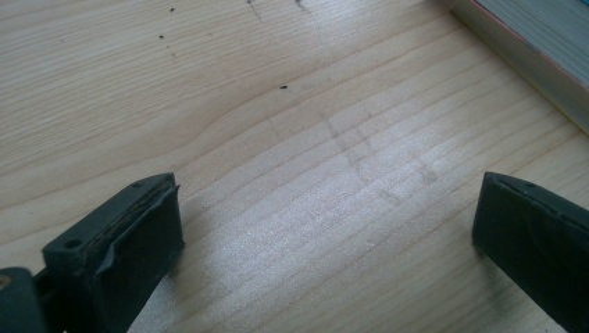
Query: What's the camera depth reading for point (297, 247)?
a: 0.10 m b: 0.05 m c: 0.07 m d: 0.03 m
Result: a
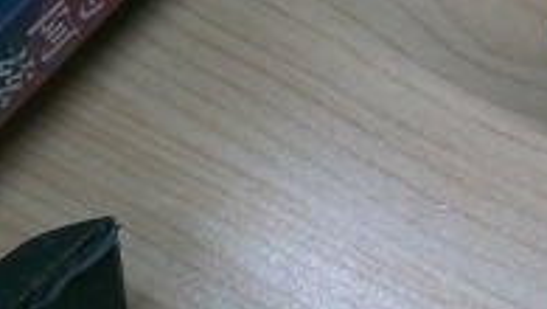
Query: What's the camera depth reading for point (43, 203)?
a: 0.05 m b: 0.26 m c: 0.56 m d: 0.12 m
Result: d
